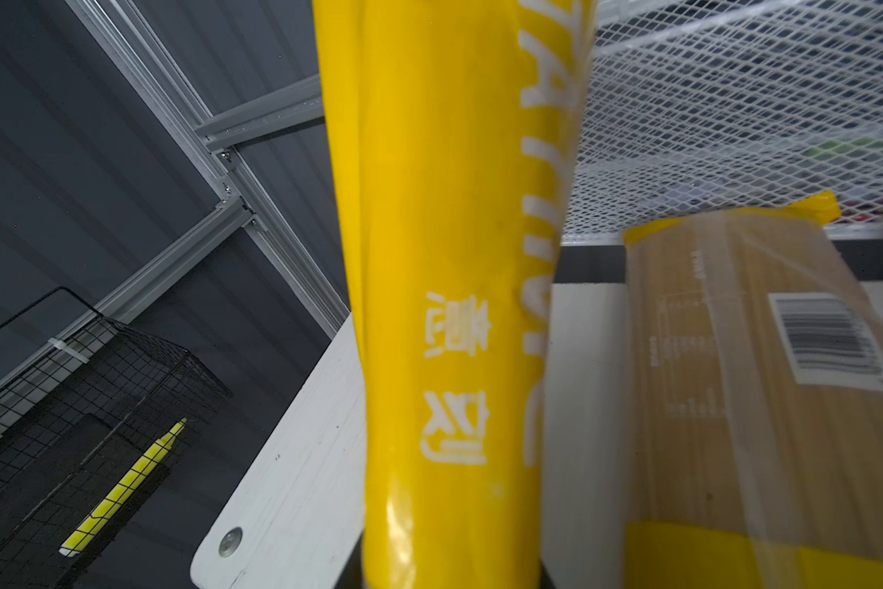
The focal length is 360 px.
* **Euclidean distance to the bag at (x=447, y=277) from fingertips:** 0.068m
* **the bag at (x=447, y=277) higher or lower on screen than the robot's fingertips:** higher
